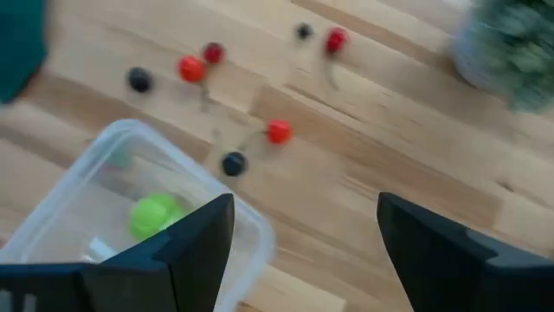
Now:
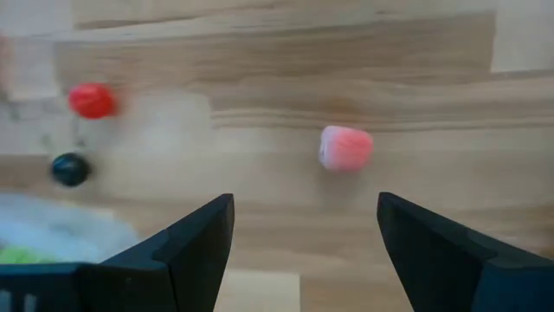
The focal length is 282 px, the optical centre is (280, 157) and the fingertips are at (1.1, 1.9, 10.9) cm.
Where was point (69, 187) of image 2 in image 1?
[227, 175]
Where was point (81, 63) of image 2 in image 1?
[276, 105]
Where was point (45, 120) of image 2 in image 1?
[226, 122]
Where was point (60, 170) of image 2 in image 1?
[232, 162]
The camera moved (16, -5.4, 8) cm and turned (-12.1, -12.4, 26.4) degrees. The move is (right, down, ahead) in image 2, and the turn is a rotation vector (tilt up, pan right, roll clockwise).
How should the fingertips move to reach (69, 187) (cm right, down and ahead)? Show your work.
In image 1: (227, 175)
Lens distortion: small
Corrected for the turn = (227, 175) rotated by (12.1, 12.4, -26.4) degrees = (287, 125)
Disparity in x = 287 - 69 = 218 px
Pixels from centre = 287 - 280 = 7 px
Depth = (focal length · move right - pixels from centre · move ahead) / disparity = (282 · 16 - 7 · 8) / 218 = (4512 - 56) / 218 = 4456 / 218 = 20.4 cm
Right of the camera ≈ -15.5 cm
Down from the camera ≈ 2.2 cm
From the fingertips = (right, down, depth) - fingertips = (-15.5, 2.2, 20.4) - (1.1, 1.9, 10.9) = (-16.6, 0.3, 9.5) cm
If I closed now, would that point be between the fingertips? no
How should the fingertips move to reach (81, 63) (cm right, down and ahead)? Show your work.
In image 1: (276, 105)
Lens distortion: small
Corrected for the turn = (276, 105) rotated by (12.1, 12.4, -26.4) degrees = (298, 34)
Disparity in x = 298 - 81 = 217 px
Pixels from centre = 298 - 280 = 18 px
Depth = (focal length · move right - pixels from centre · move ahead) / disparity = (282 · 16 - 18 · 8) / 217 = (4512 - 144) / 217 = 4368 / 217 = 20.1 cm
Right of the camera ≈ -14.4 cm
Down from the camera ≈ -6.8 cm
From the fingertips = (right, down, depth) - fingertips = (-14.4, -6.8, 20.1) - (1.1, 1.9, 10.9) = (-15.5, -8.7, 9.2) cm
If I closed now, would that point be between the fingertips? no
